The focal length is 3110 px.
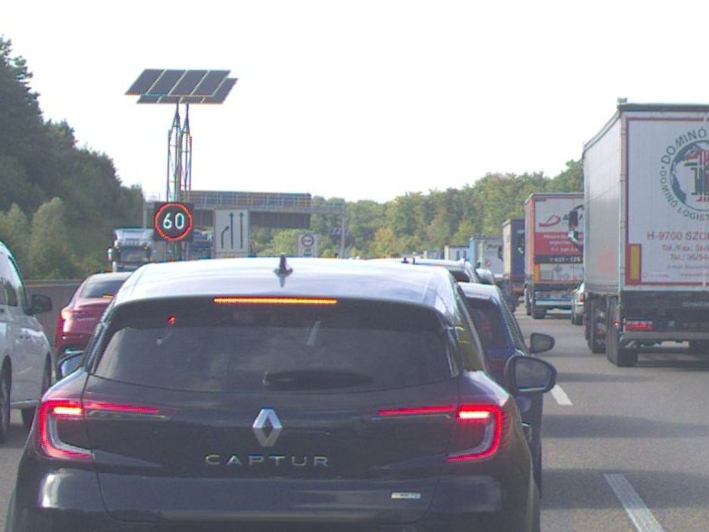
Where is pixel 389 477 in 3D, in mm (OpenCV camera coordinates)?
(110, 666, 9829)

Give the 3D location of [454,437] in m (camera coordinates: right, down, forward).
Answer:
(0.32, 0.54, 9.92)

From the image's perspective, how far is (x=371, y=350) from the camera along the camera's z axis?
10.0m

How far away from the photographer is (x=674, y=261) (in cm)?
4589

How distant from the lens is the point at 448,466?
9891mm

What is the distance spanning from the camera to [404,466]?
9.87 metres

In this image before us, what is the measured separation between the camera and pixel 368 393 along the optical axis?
9859mm

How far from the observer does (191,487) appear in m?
9.85

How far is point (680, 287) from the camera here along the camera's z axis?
151 ft

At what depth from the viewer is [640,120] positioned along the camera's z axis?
151 feet

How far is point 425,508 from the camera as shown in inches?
388
